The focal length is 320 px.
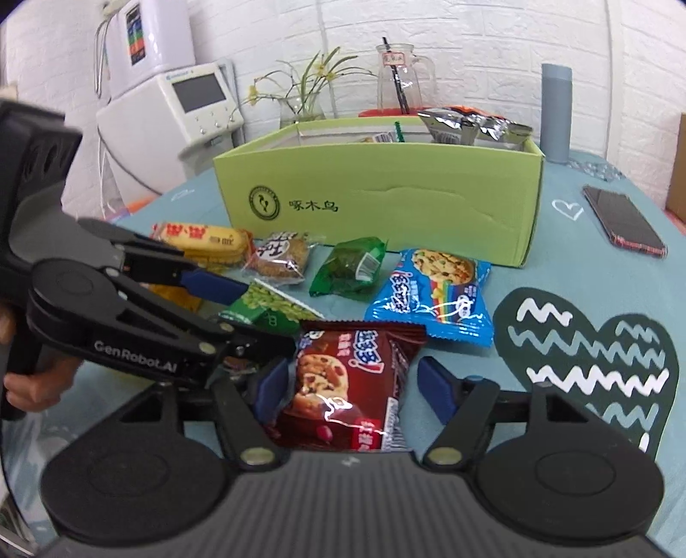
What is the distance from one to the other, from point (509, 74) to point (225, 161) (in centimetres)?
62.5

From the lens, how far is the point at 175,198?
0.497 meters

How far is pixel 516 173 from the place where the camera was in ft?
0.599

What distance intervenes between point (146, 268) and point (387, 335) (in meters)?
0.147

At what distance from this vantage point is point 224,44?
0.664 m

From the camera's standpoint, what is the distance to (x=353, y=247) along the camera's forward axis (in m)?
0.212

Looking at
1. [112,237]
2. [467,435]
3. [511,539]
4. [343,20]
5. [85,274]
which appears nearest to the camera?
[511,539]

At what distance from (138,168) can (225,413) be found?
0.982 metres

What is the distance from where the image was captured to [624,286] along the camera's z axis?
0.192 m

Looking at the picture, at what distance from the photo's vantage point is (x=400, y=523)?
3.8 cm

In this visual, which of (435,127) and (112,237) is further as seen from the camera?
(435,127)

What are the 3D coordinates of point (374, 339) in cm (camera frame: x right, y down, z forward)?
(1.0, 2.6, 15.2)

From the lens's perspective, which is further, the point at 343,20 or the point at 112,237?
the point at 343,20

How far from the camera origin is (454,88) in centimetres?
58.6

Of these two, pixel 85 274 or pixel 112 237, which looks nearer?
pixel 85 274

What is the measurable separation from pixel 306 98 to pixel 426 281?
0.601m

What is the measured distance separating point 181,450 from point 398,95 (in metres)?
0.678

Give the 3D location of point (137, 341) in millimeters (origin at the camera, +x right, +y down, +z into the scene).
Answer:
(-78, 20, 94)

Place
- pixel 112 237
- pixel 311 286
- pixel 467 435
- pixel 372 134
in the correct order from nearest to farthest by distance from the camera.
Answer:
pixel 467 435, pixel 112 237, pixel 311 286, pixel 372 134

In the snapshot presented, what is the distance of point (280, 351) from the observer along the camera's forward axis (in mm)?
166

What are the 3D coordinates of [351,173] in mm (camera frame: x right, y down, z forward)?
(-2, -85, 230)

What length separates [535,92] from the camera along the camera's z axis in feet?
1.698

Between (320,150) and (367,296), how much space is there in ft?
0.378
